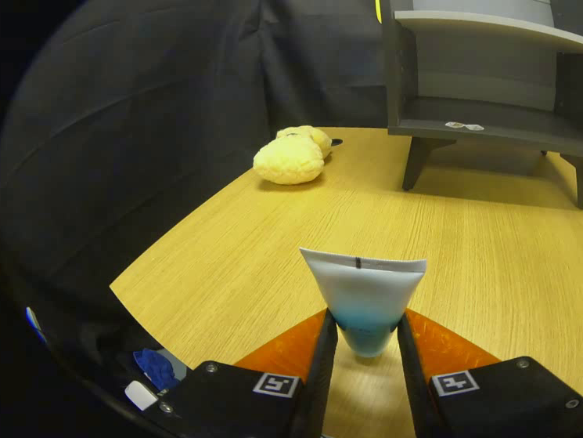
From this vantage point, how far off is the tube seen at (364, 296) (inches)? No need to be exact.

4 in

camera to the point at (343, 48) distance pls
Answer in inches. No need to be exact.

26 in

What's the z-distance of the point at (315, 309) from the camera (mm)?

243 mm

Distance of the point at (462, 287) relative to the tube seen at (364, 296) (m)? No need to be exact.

0.17 m

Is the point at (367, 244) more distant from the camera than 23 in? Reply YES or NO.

NO

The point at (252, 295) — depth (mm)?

279 mm

